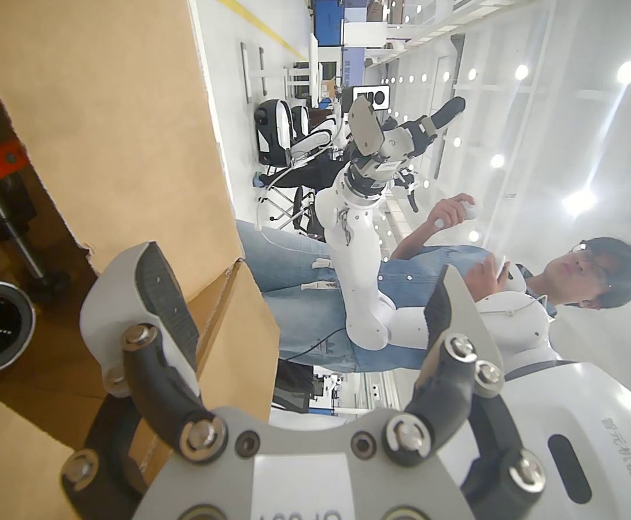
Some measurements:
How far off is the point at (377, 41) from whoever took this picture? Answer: 6.39 meters.
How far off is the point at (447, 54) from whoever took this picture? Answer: 6.18 meters.
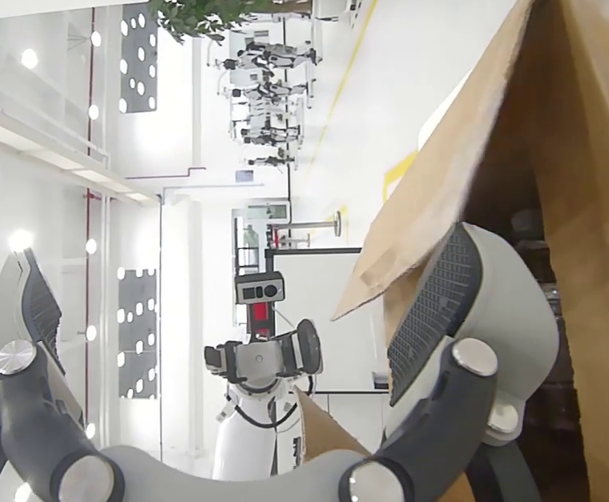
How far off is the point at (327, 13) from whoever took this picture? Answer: 3.37 meters.
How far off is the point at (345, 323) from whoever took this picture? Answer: 0.99 meters.
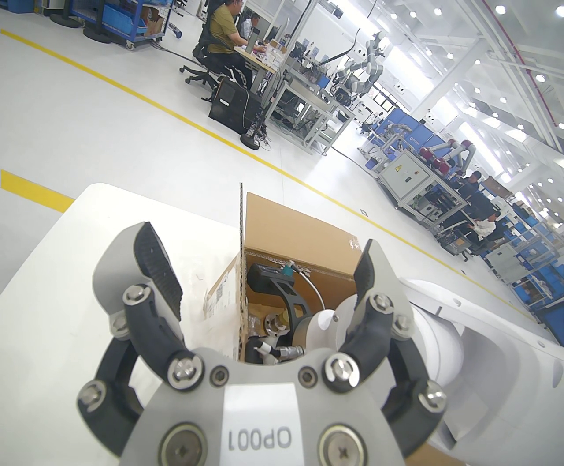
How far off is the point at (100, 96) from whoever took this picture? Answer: 1.61 meters.
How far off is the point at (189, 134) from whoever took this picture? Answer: 1.97 meters.
